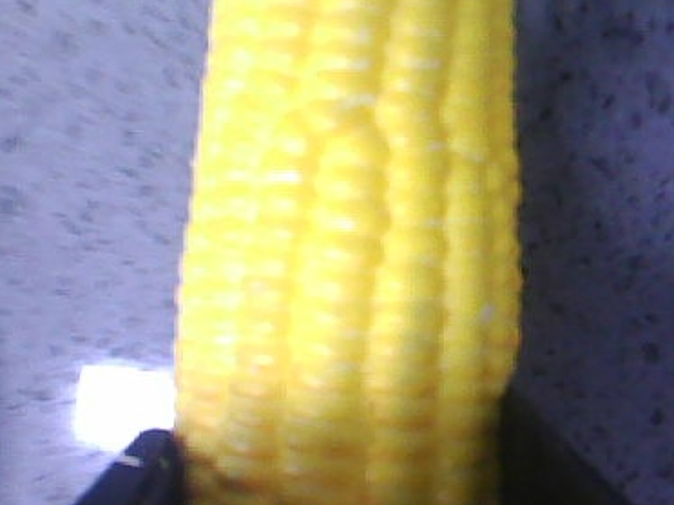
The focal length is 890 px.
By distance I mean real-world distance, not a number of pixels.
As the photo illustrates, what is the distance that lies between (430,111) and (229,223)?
0.027 meters

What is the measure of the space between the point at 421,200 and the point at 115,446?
0.343 ft

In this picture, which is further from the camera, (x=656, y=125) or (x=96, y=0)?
(x=96, y=0)

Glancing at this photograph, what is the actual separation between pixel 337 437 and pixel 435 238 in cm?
2.5

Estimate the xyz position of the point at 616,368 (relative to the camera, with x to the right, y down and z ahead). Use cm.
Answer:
(5.0, 2.1, 16.0)

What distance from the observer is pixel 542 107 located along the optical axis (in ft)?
0.530

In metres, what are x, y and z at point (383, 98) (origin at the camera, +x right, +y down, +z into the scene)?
(0.005, -0.018, 0.104)

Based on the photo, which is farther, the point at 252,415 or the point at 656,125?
the point at 656,125

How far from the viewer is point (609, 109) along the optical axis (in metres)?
0.159

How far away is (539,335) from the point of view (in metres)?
0.162

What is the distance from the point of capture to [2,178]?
0.185m

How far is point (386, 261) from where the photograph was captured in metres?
0.101

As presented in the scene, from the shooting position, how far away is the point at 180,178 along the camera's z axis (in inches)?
6.94

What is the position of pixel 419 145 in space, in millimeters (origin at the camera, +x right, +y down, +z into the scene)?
(10, -12, 103)

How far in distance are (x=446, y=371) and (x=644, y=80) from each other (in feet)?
0.269

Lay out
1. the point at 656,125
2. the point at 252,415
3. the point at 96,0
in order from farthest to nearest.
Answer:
the point at 96,0
the point at 656,125
the point at 252,415

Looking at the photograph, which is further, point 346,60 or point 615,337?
point 615,337

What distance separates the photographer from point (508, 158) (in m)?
0.111

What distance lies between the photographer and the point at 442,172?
104mm

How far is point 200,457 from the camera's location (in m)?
0.101

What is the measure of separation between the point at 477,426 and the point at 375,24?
48 mm

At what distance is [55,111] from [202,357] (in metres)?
0.097

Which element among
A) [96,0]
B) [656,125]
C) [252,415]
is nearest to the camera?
[252,415]
